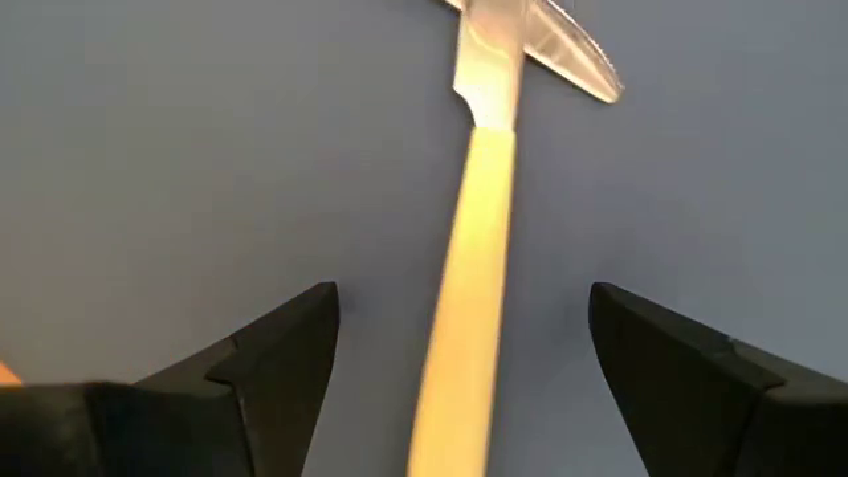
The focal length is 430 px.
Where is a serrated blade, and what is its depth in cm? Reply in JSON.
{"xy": [561, 45], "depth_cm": 10.4}
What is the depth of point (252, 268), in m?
0.109
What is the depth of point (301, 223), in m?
0.108
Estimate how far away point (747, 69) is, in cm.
10.6
